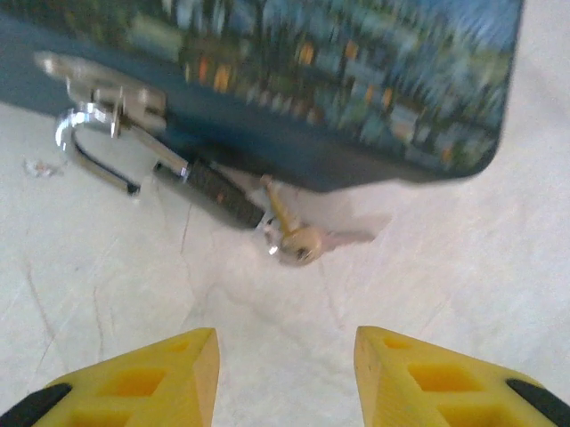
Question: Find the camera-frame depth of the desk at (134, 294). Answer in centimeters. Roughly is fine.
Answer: 12 cm

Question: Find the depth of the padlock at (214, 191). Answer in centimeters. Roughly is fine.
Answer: 10 cm

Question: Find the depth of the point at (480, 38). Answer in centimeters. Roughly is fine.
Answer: 8 cm

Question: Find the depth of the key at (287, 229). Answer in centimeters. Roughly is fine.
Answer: 14 cm

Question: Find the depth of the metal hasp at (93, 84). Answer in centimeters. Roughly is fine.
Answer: 7 cm

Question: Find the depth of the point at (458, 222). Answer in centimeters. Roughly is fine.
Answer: 17 cm

